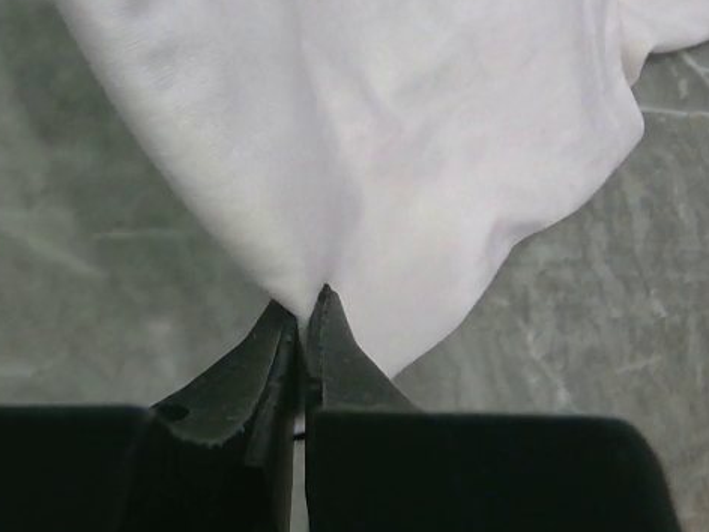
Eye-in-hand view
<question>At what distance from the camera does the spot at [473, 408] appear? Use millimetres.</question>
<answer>Roughly 267 millimetres.</answer>
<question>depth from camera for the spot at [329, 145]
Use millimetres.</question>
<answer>Roughly 161 millimetres.</answer>
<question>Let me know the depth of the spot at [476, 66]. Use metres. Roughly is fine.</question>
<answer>Roughly 0.20 metres.</answer>
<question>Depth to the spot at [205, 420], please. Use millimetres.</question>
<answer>Roughly 72 millimetres.</answer>
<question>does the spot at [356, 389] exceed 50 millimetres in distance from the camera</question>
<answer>Yes.</answer>
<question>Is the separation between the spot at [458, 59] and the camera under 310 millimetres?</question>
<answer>Yes.</answer>
